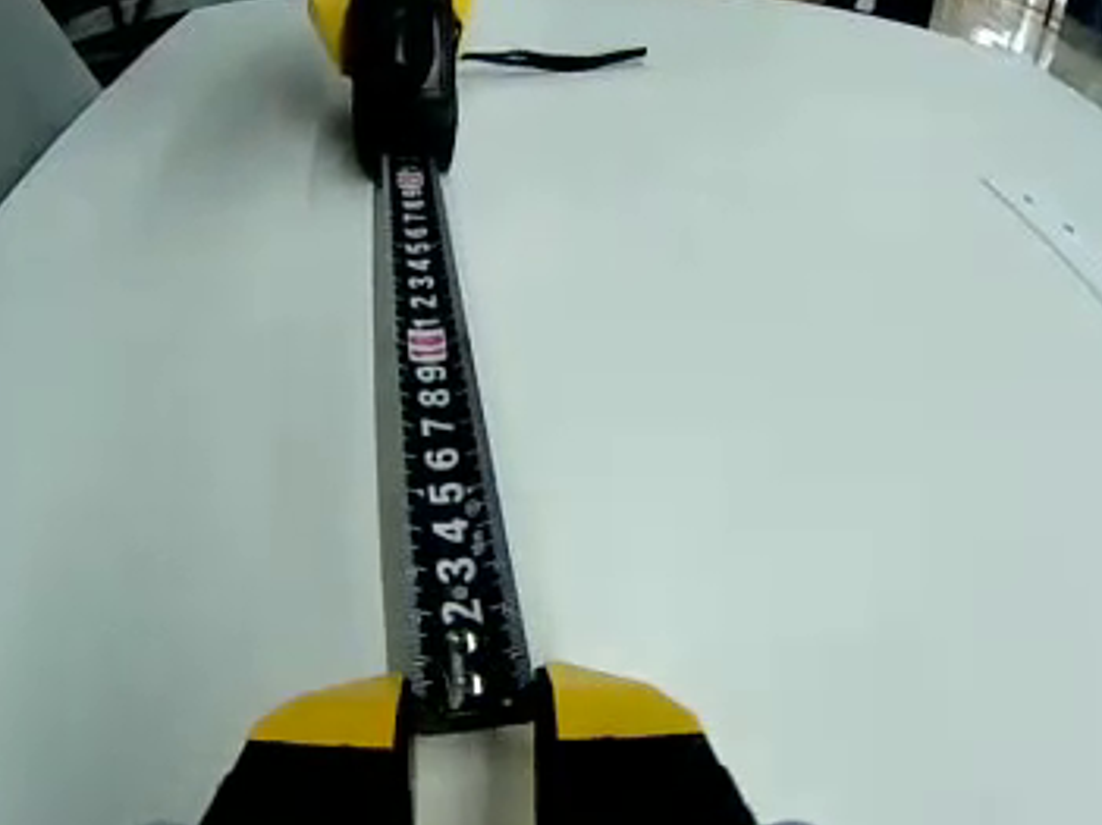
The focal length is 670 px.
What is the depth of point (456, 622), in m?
0.124
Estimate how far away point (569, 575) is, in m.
0.151
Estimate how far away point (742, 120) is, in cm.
34.4
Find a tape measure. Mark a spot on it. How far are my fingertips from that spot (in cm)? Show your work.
Where the fingertips would meet: pixel (504, 666), depth ≈ 12.5 cm
Tape measure: pixel (466, 660), depth ≈ 11.8 cm
Ahead = object depth − fingertip depth = 11.8 − 12.5 = -0.7 cm
Right of the fingertips ≈ -0.8 cm
Down from the fingertips ≈ -0.5 cm
Distance = √(ahead² + right² + down²) = √((-0.7)² + (-0.8)² + (-0.5)²) = 1.2 cm
